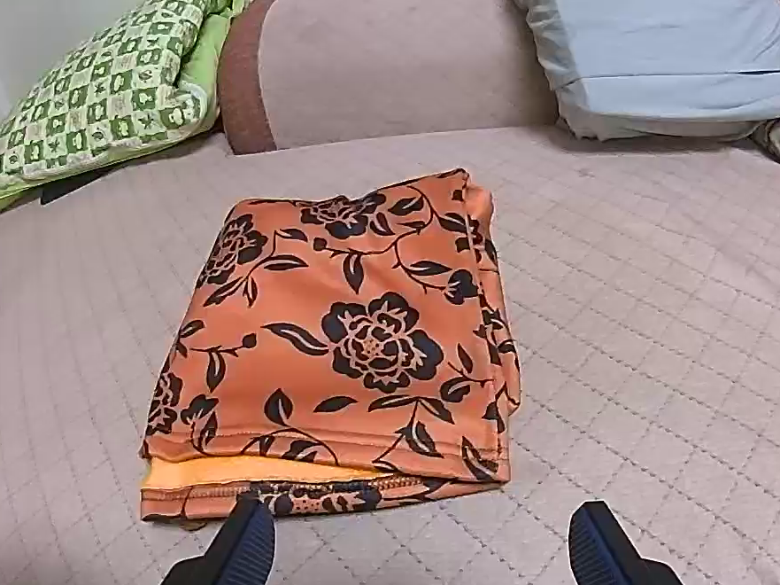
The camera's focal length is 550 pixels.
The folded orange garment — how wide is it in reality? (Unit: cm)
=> 25.0 cm
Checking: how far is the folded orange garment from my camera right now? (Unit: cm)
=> 36.3 cm
